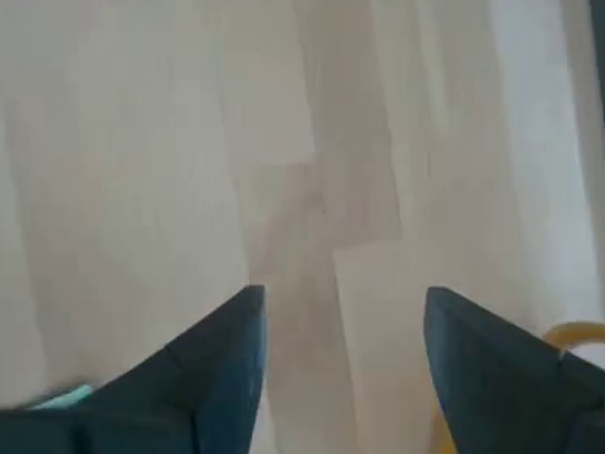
* **depth reading for the surface at column 457, row 227:** 0.298 meters
* **the surface at column 97, row 308 depth:** 0.210 meters
* **the surface at column 19, row 40 or the surface at column 587, row 23 farther away:** The surface at column 587, row 23
* **far object the surface at column 64, row 260 vs the surface at column 317, row 196:** The surface at column 317, row 196
* **the surface at column 349, row 129 depth from viewpoint:** 0.267 meters
